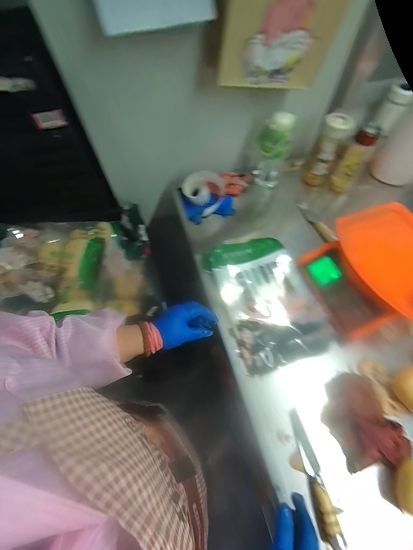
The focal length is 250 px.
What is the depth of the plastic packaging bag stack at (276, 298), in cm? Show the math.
Endpoints: (243, 241), (294, 361)
Physical size ≈ 33.2 cm
Size in pixels = √((294 − 243)² + (361 − 241)²) = 130 px
Depth = focal length × physical size ÷ size in pixels = 250 × 33.2 ÷ 130 = 63.8 cm
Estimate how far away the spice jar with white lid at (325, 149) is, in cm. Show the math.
Endpoints: (345, 113), (309, 186)
Physical size ≈ 25.1 cm
Size in pixels = √((345 − 309)² + (186 − 113)²) = 81 px
Depth = focal length × physical size ÷ size in pixels = 250 × 25.1 ÷ 81 = 77.5 cm
